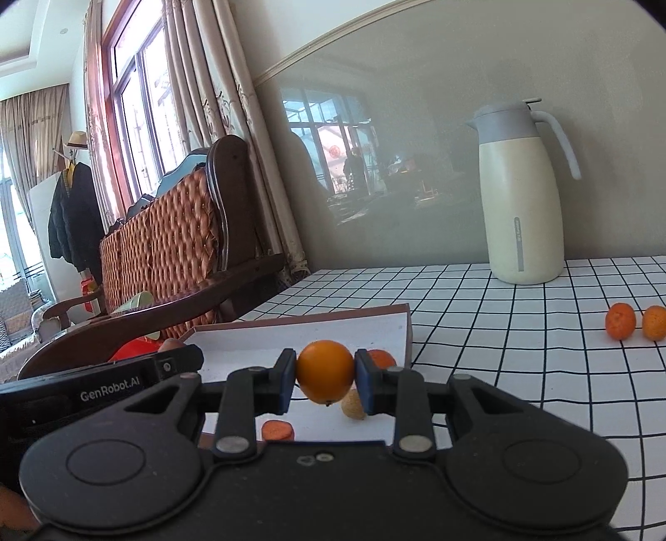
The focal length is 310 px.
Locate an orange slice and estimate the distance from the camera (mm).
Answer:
(277,430), 230 mm

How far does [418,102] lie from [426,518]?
632 mm

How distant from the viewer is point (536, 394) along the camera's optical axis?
20.8 cm

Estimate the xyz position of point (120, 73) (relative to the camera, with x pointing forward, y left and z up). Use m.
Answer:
(1.370, 1.382, 1.400)

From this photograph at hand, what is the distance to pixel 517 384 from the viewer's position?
9.07 inches

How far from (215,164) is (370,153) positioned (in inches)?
14.25

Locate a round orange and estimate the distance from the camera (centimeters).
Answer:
[325,372], 12.2 centimeters

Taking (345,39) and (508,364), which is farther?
(345,39)

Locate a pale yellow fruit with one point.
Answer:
[352, 404]

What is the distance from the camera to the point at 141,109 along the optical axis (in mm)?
1452

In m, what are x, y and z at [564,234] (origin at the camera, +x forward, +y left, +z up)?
(0.432, -0.426, 0.085)

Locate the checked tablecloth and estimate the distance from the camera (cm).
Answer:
(520, 354), 26.5 cm

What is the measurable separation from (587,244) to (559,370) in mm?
346

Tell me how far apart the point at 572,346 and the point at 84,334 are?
2.190 feet

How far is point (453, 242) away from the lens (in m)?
0.58

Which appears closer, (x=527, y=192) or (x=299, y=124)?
(x=527, y=192)

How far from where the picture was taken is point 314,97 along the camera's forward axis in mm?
637

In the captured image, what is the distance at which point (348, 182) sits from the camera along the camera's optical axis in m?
0.68

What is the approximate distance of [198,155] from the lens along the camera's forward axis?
786 mm

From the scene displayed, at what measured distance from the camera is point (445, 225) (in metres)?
0.58

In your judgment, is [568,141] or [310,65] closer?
[568,141]
